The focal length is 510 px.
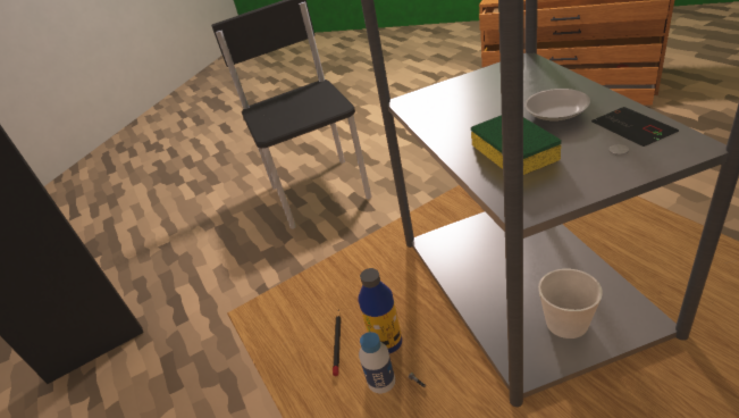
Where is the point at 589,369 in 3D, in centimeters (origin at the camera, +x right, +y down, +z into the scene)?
(32.4, 23.9, 77.6)

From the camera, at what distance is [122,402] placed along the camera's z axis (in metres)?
1.692

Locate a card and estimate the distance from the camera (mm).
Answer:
[635,126], 679 mm

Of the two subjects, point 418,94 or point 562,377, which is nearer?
point 562,377

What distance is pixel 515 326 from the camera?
64.4 centimetres

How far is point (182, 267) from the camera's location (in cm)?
222.8

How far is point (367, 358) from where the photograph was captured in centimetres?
76.2

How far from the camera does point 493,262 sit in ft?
3.186

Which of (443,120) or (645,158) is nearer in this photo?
(645,158)

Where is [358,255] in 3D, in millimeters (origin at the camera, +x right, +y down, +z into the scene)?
(-25, 98, 1076)

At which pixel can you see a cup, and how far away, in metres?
(570, 297), 0.844 metres

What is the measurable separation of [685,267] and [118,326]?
181.3 centimetres

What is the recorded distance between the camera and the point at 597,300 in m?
0.766

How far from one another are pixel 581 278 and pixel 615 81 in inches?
80.36

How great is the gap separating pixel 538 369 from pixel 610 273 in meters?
0.240

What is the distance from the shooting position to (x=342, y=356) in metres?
0.876

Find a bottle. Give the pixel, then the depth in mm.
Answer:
[376,364], 761 mm

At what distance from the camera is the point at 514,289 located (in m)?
0.604

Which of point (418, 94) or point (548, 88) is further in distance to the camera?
point (418, 94)

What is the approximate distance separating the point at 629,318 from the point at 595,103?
0.341 m

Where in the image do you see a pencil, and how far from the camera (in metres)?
(336, 344), 0.884 metres
